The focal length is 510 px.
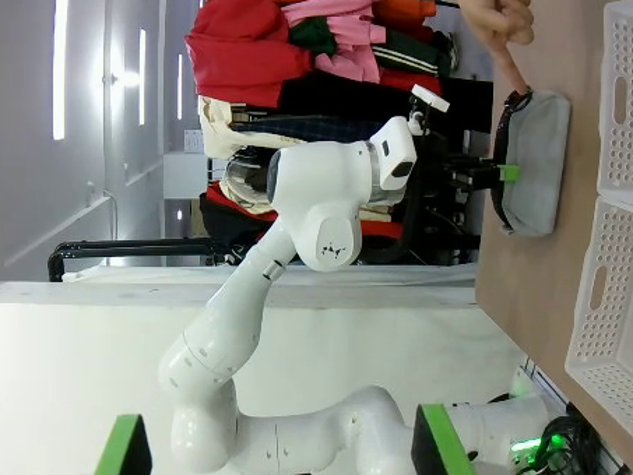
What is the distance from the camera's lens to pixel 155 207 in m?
5.740

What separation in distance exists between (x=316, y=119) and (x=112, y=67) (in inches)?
117.22

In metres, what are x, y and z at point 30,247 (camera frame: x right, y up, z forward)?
(-1.592, -0.036, 2.517)

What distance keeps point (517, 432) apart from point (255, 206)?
1.325 meters

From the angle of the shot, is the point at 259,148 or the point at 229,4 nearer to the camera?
the point at 229,4

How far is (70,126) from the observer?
10.323 ft

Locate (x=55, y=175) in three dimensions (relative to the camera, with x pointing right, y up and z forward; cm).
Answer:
(-163.6, 41.8, 289.3)

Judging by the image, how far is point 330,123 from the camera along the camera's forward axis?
1.826 metres

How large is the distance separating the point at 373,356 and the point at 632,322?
1394 mm

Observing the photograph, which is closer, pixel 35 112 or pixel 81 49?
pixel 35 112

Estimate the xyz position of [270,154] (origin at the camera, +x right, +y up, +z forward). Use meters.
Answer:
(-0.173, 0.318, 1.911)

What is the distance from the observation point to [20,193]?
7.895ft

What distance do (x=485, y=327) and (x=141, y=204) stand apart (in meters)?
4.184

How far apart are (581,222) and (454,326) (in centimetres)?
129.4

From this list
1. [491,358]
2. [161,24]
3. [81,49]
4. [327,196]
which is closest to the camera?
[327,196]

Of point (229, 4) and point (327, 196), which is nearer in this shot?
point (327, 196)

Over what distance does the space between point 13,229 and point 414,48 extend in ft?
6.918

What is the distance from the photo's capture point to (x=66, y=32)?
9.713ft

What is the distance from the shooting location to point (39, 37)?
2.537 metres

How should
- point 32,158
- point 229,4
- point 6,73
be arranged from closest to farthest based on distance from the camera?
point 229,4 < point 6,73 < point 32,158

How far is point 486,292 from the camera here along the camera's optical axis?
3.032ft

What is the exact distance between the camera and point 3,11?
81.10 inches

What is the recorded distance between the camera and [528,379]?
3.192ft
